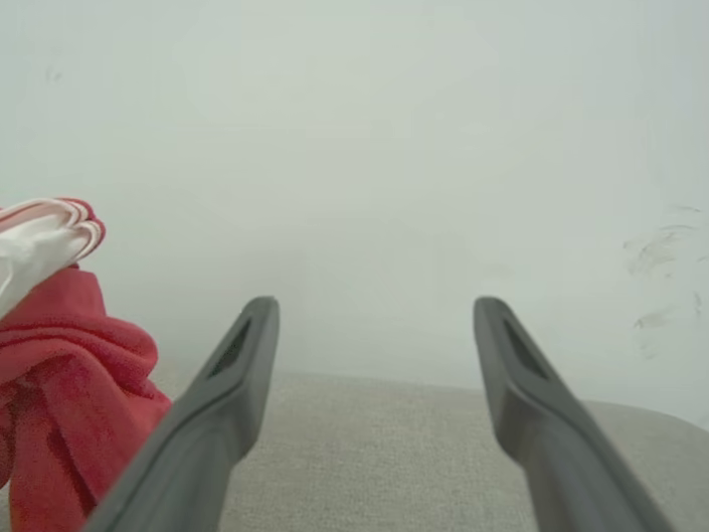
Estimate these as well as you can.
please estimate depth for the spot at pixel [43, 64]
[centimeters] Round it.
Answer:
I'd estimate 57 cm.
The spot at pixel [639, 302]: less than 30 cm from camera? (yes/no)
Answer:
no
what depth is the spot at pixel [450, 220] at
[centimeters] Round it.
Answer:
Close to 59 cm.
Depth of the spot at pixel [181, 232] from the viewer? [centimeters] Round it.
Answer:
Somewhere near 61 cm.
